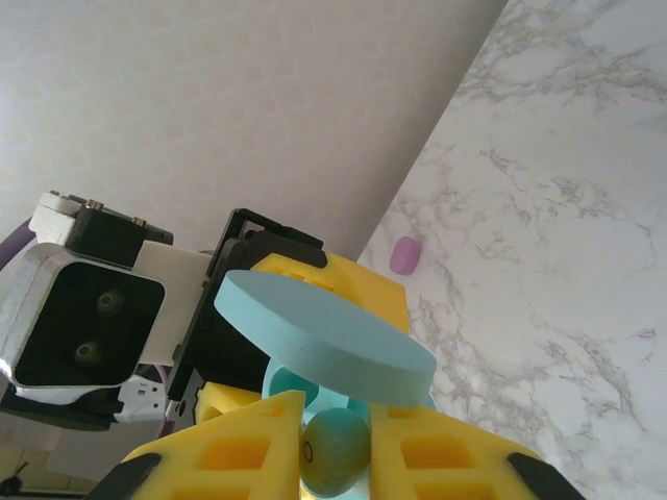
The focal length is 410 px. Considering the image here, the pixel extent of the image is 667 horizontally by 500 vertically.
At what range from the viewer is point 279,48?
0.635 metres

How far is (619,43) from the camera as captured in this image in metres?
0.463

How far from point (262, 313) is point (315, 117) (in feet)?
2.191

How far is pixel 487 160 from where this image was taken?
0.579 metres

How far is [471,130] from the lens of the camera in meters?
0.629

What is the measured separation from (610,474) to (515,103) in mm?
456

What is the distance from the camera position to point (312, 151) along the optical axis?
0.726 m

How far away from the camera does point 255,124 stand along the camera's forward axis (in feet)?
2.201

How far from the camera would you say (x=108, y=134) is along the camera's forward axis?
60.1 centimetres

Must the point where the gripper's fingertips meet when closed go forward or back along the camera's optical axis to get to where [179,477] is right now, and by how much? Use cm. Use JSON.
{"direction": "back", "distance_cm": 3.6}

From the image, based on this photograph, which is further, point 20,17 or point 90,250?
point 20,17

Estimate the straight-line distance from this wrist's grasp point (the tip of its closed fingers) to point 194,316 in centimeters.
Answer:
9.2

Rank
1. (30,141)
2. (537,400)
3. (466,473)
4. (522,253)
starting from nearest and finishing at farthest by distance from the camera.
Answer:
(466,473), (537,400), (522,253), (30,141)

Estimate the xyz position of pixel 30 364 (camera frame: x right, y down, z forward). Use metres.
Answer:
(-0.093, 0.034, 0.125)

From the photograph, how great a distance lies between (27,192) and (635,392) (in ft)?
2.540

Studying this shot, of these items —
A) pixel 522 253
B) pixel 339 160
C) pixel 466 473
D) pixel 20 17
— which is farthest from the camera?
pixel 339 160

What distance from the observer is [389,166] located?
79.2 centimetres

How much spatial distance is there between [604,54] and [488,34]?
0.319 m

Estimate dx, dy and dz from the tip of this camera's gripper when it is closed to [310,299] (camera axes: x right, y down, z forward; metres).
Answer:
(-0.006, -0.025, 0.004)

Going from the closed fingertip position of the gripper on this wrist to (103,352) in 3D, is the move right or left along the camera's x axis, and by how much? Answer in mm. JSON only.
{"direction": "left", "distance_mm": 80}

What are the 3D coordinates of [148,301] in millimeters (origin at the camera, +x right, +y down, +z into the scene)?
(-68, 18, 150)

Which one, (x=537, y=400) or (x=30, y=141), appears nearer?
(x=537, y=400)

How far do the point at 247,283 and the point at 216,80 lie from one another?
614 mm

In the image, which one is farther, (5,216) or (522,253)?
(5,216)

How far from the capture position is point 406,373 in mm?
79

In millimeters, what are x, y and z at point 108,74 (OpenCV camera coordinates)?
(-313, -250, 569)

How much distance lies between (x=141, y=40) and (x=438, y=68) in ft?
1.608
